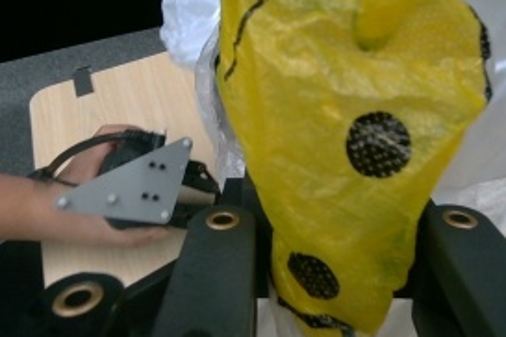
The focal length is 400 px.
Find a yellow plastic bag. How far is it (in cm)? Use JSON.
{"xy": [354, 84], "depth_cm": 6.2}
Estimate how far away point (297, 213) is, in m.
0.069
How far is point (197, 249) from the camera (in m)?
0.066
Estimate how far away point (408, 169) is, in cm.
6.5
